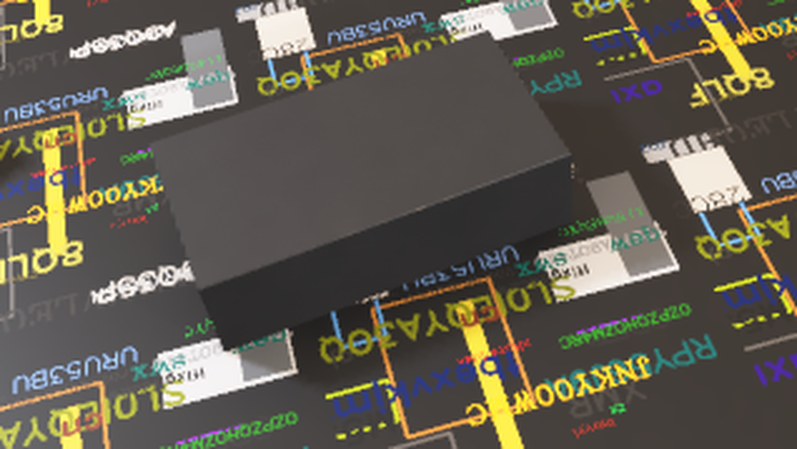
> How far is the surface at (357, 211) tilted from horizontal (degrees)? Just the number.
0
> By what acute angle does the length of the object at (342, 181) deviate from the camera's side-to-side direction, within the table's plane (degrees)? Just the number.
21
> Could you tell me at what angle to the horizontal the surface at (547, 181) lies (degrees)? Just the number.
90
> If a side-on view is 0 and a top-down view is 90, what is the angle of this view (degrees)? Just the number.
49
